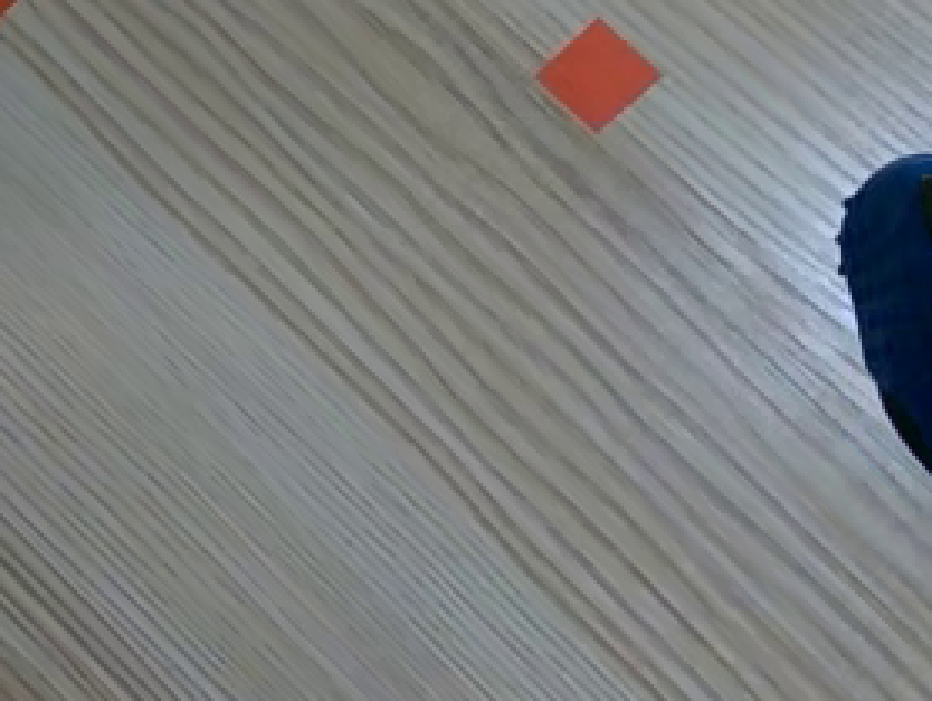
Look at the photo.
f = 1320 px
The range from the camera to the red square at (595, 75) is 28.6 centimeters.
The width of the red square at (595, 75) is 2.0 centimeters.
